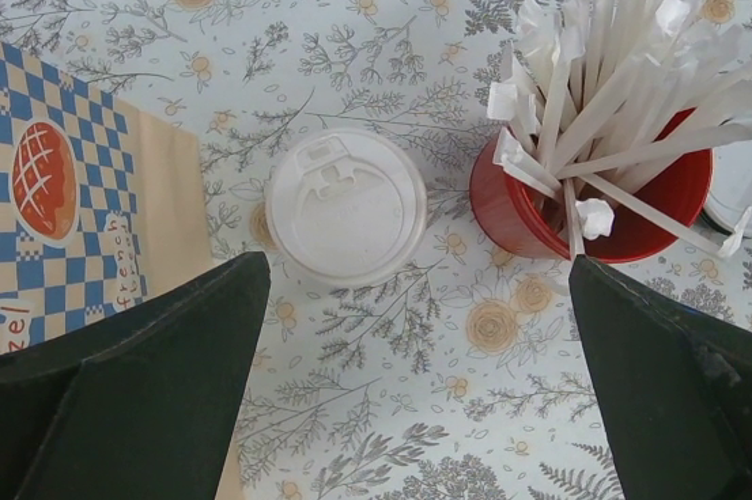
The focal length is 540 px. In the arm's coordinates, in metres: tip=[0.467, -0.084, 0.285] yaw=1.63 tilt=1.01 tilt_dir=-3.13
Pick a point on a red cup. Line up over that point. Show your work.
Red cup: at (531, 231)
Where the gripper would land: (399, 272)
Offset right in the picture ≈ 0.065 m
Offset up in the picture ≈ 0.020 m
Picture right, in the arm's axes = (cos(yaw), sin(yaw)) = (cos(1.63), sin(1.63)) = (-0.059, 0.998)
Picture up, in the arm's axes = (-sin(yaw), cos(yaw)) = (-0.998, -0.059)
Move = offset right * picture right + offset up * picture up = 0.065 * (-0.059, 0.998) + 0.020 * (-0.998, -0.059) = (-0.024, 0.064) m
Target = tip + move = (0.467, -0.084) + (-0.024, 0.064) = (0.443, -0.020) m
Distance to move = sqrt((-0.024)^2 + 0.064^2) = 0.068 m
Lined up to begin with (within 0.02 m)? 0.068 >= 0.02, so no
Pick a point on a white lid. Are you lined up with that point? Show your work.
White lid: at (346, 201)
Where the gripper would land: (399, 272)
Offset right in the picture ≈ -0.032 m
Offset up in the picture ≈ 0.037 m
Picture right, in the arm's axes = (cos(yaw), sin(yaw)) = (cos(1.63), sin(1.63)) = (-0.059, 0.998)
Picture up, in the arm's axes = (-sin(yaw), cos(yaw)) = (-0.998, -0.059)
Move = offset right * picture right + offset up * picture up = -0.032 * (-0.059, 0.998) + 0.037 * (-0.998, -0.059) = (-0.035, -0.034) m
Target = tip + move = (0.467, -0.084) + (-0.035, -0.034) = (0.432, -0.118) m
Distance to move = sqrt((-0.035)^2 + (-0.034)^2) = 0.049 m
Lined up (within 0.02 m)? 0.049 >= 0.02, so no
